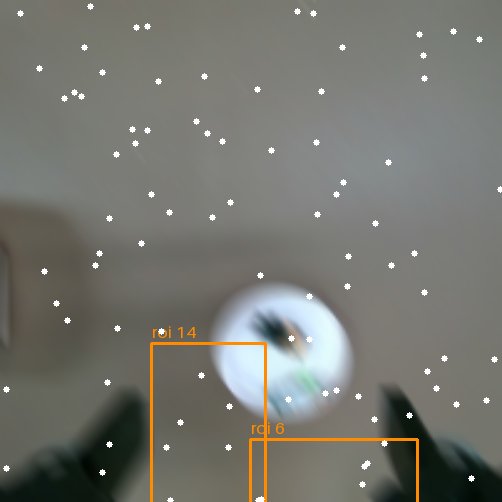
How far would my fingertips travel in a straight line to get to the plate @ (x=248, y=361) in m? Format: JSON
{"value_m": 0.436}

